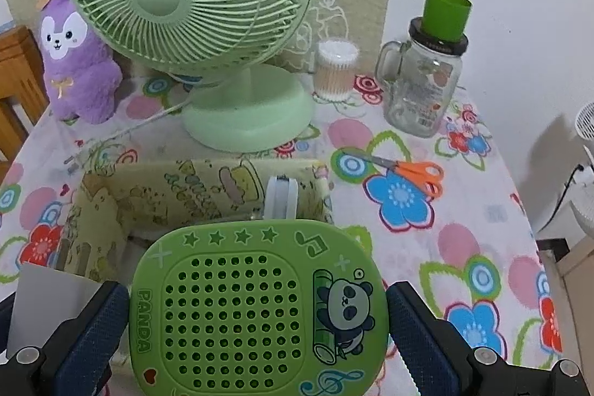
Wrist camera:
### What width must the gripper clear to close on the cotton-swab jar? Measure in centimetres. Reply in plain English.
The width across the cotton-swab jar works out to 5.4 cm.

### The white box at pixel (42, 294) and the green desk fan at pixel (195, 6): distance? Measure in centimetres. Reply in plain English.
Between the white box at pixel (42, 294) and the green desk fan, the distance is 20.7 cm.

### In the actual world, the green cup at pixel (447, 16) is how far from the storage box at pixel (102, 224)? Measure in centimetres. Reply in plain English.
The actual distance between the green cup and the storage box at pixel (102, 224) is close to 39.2 cm.

